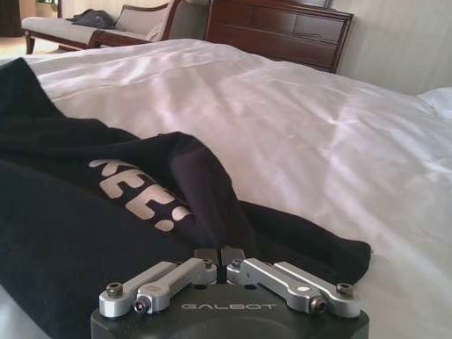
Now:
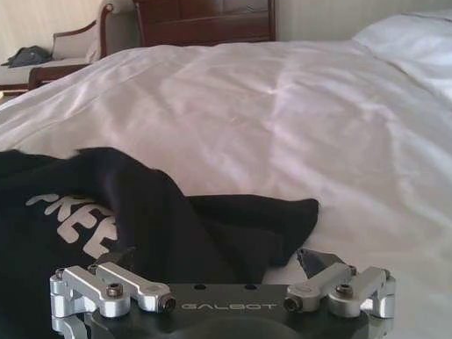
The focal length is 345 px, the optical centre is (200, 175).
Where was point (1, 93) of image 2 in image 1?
[57, 45]
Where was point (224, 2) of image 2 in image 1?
[296, 23]
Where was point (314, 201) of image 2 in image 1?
[367, 246]
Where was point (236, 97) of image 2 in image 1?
[296, 116]
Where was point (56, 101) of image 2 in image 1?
[115, 66]
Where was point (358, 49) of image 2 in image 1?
[424, 108]
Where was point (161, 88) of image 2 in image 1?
[221, 84]
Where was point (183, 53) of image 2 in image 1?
[248, 58]
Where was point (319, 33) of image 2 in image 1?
[379, 81]
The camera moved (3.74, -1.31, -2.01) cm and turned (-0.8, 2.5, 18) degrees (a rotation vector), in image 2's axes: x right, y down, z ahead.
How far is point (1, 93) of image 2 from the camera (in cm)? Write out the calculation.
Match in image 1: (57, 45)
Lens distortion: small
With the camera's turn undone = (57, 45) rotated by (0.8, -2.5, -18) degrees = (3, 91)
Disparity in x = 3 - 1 = 2 px, too small to triangulate
Depth ≈ 381.7 cm
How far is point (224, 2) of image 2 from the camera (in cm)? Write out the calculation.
Match in image 1: (296, 23)
Lens distortion: small
With the camera's turn undone = (296, 23) rotated by (0.8, -2.5, -18) degrees = (229, -1)
Disparity in x = 229 - 224 = 5 px, too small to triangulate
Depth ≈ 265.5 cm
